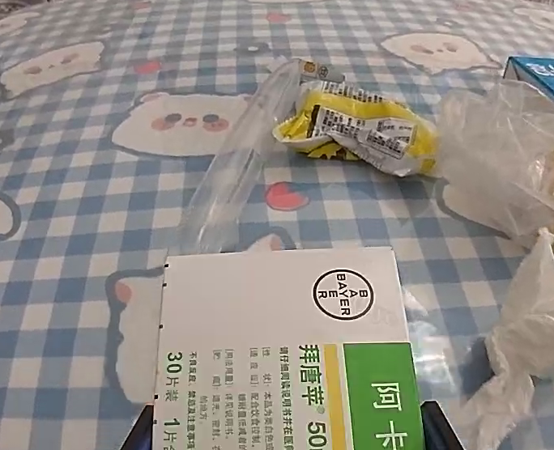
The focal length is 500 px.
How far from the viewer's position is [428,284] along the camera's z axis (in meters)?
0.23

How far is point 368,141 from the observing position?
27.4 centimetres

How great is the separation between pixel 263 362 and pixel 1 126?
0.32 metres

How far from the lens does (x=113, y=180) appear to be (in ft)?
0.91

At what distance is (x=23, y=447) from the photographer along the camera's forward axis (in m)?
0.17

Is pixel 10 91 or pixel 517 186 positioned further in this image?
pixel 10 91

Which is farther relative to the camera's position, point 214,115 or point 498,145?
point 214,115

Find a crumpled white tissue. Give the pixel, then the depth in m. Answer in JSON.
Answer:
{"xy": [553, 333], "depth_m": 0.157}

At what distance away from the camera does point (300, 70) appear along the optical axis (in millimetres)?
342

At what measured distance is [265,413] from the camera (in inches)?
3.94

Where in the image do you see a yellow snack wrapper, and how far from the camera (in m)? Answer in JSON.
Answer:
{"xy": [359, 134], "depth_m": 0.275}

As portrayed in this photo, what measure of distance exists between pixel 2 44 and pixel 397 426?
1.755 ft

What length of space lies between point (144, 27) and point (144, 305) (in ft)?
1.09

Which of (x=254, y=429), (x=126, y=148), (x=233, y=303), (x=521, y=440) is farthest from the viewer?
(x=126, y=148)

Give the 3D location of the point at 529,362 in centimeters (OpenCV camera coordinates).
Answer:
(9.5, 4.9, 16.6)

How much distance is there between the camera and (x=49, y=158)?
29.7 cm

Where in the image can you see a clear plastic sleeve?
[237, 163]

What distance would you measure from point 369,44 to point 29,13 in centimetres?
40.6

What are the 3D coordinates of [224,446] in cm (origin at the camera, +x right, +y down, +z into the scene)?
(-1.1, 4.5, 9.6)

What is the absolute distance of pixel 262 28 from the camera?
432mm
